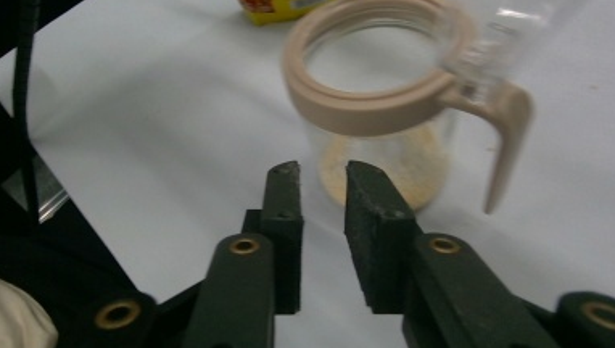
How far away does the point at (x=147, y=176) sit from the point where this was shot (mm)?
270 mm
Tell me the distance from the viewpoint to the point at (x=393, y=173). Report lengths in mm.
218 mm
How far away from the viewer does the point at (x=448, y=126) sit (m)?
0.229 m
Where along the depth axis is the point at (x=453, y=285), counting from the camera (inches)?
2.4 in
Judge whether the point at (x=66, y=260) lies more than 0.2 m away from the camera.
yes
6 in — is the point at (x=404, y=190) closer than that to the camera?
no
